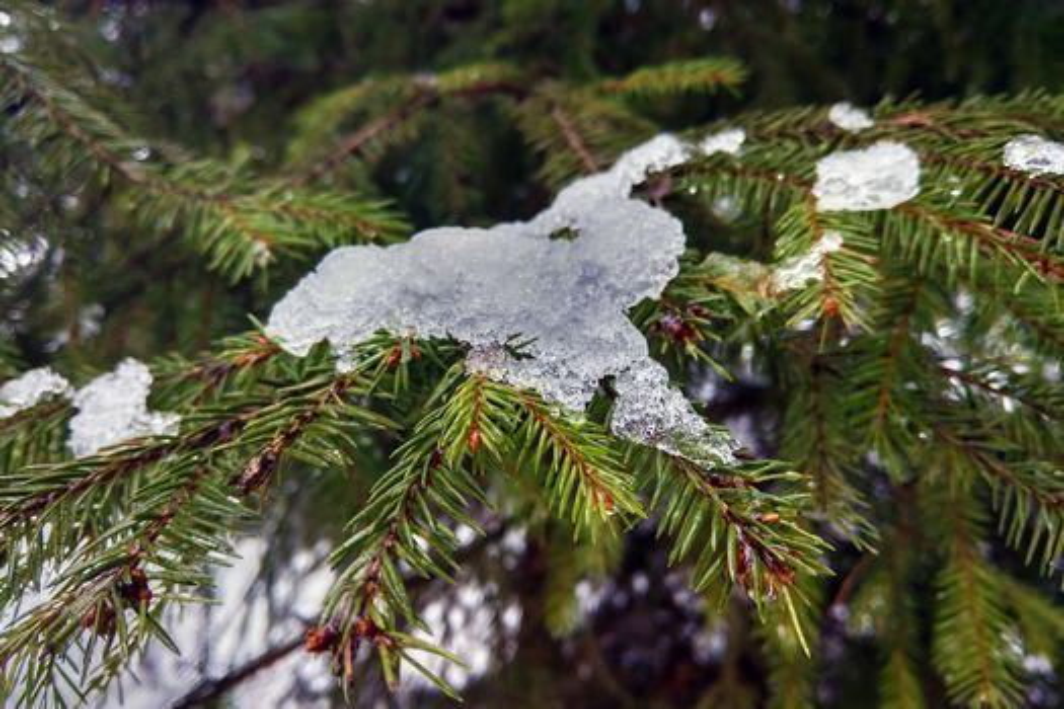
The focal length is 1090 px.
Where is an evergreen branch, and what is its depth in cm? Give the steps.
Pixel: (412, 527)
Edge pixels: (343, 681), (477, 377)
Apparent size = √((477 − 343)² + (681 − 377)²) = 332 px
Physical size ≈ 8.0 cm
Distance = focal length × physical size ÷ apparent size = 1090 × 8.0 ÷ 332 = 26.3 cm
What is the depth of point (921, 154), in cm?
33.6
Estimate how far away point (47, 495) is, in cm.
28.2
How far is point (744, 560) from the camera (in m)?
0.26
